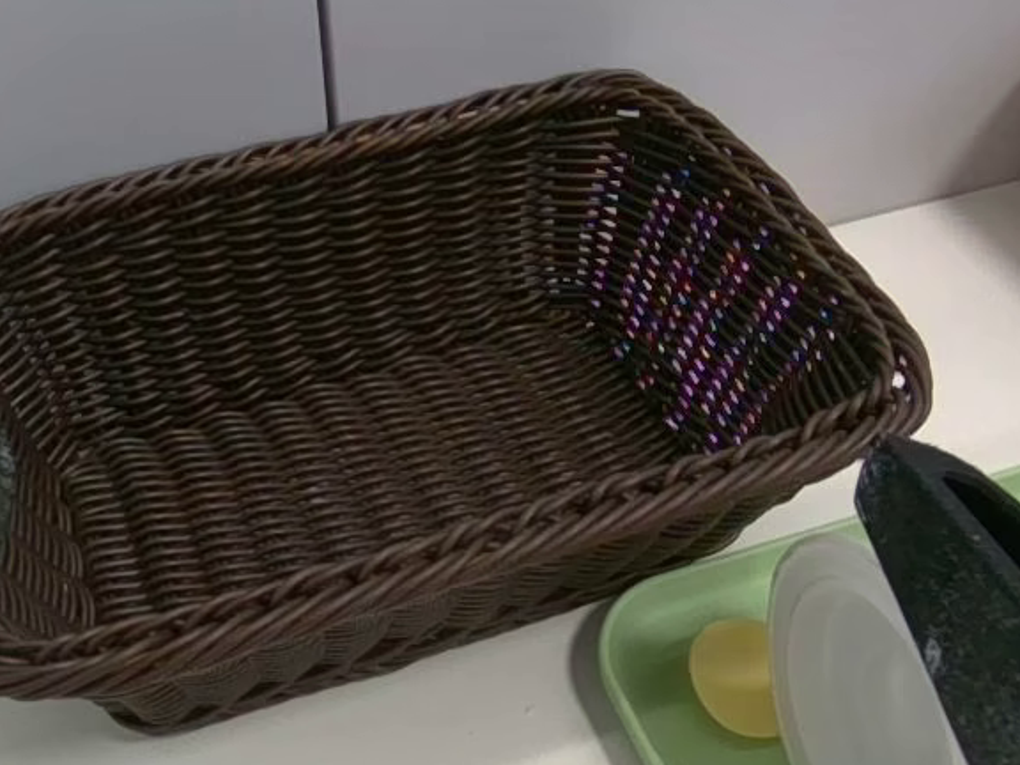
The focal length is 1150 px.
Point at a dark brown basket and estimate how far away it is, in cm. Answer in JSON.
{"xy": [417, 362], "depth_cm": 47.4}
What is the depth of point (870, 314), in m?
0.341
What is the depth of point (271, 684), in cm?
36.5
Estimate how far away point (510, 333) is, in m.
0.482
